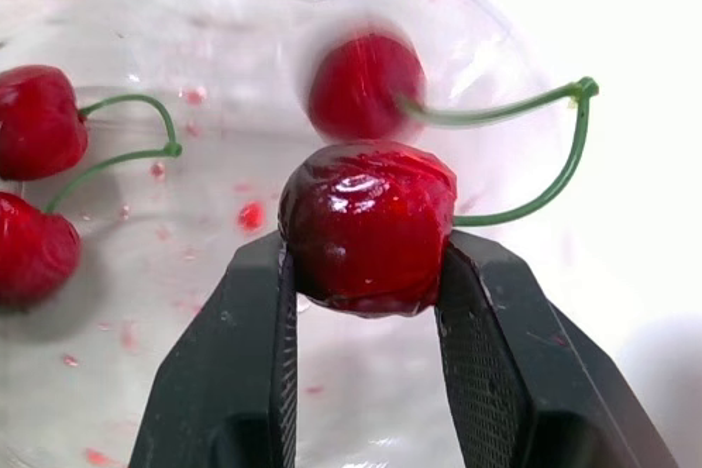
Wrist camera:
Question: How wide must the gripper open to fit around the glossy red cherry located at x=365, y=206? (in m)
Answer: 0.027

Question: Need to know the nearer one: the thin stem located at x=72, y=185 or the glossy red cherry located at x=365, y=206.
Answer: glossy red cherry

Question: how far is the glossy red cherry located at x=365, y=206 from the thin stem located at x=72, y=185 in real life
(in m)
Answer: 0.116

